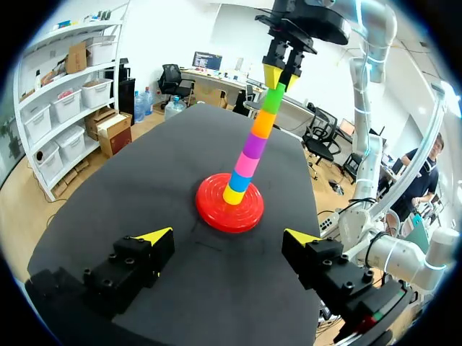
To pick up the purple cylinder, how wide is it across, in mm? roughly 34 millimetres
